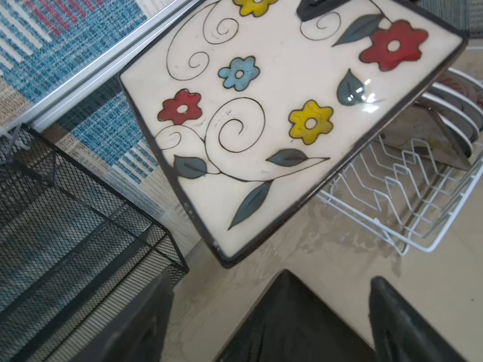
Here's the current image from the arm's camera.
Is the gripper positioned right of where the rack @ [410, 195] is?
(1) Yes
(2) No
2
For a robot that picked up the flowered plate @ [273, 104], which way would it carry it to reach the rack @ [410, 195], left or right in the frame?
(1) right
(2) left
1
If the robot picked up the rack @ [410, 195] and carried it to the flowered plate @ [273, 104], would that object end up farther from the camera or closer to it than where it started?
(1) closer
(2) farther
1
